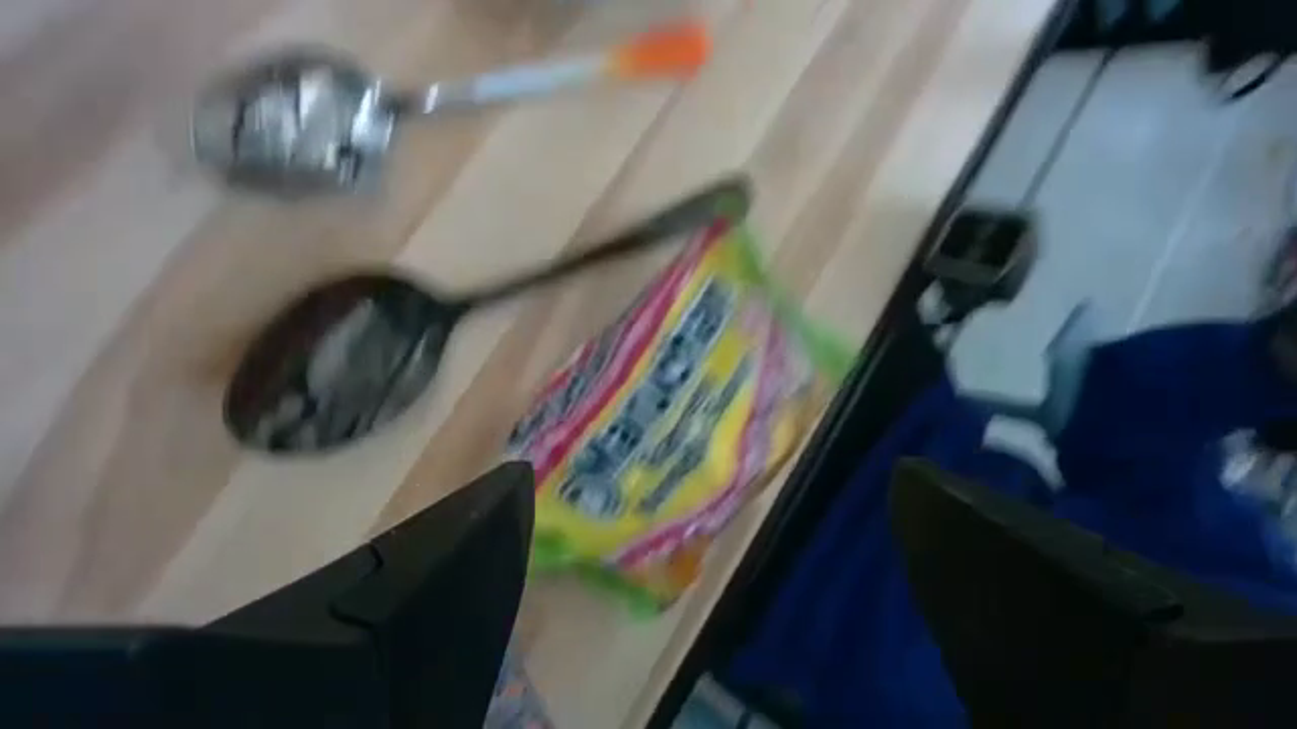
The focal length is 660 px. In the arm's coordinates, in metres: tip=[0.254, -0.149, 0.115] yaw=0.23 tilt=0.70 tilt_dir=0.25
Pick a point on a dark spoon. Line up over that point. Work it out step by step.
Dark spoon: pixel (347, 365)
Spot straight below the gripper: (435, 337)
Gap right in the picture ≈ -0.029 m
Gap up in the picture ≈ 0.001 m
Picture right, in the arm's axes = (cos(yaw), sin(yaw)) = (cos(0.23), sin(0.23)) = (0.974, 0.228)
Picture up, in the arm's axes = (-sin(yaw), cos(yaw)) = (-0.228, 0.974)
Move = gap right · picture right + gap up · picture up = -0.029 · (0.974, 0.228) + 0.001 · (-0.228, 0.974) = (-0.028, -0.006) m
Target = tip + move = (0.254, -0.149) + (-0.028, -0.006) = (0.226, -0.155) m
Distance to move = √((-0.028)² + (-0.006)²) = 0.029 m
Lined up already (within 0.02 m)? 0.029 ≥ 0.02, so no
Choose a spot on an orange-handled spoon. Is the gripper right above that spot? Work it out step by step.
Orange-handled spoon: pixel (304, 124)
Spot straight below the gripper: (435, 337)
Gap right in the picture ≈ -0.028 m
Gap up in the picture ≈ 0.059 m
Picture right, in the arm's axes = (cos(yaw), sin(yaw)) = (cos(0.23), sin(0.23)) = (0.974, 0.228)
Picture up, in the arm's axes = (-sin(yaw), cos(yaw)) = (-0.228, 0.974)
Move = gap right · picture right + gap up · picture up = -0.028 · (0.974, 0.228) + 0.059 · (-0.228, 0.974) = (-0.041, 0.051) m
Target = tip + move = (0.254, -0.149) + (-0.041, 0.051) = (0.213, -0.098) m
Distance to move = √((-0.041)² + 0.051²) = 0.065 m
Lined up (within 0.02 m)? 0.065 ≥ 0.02, so no
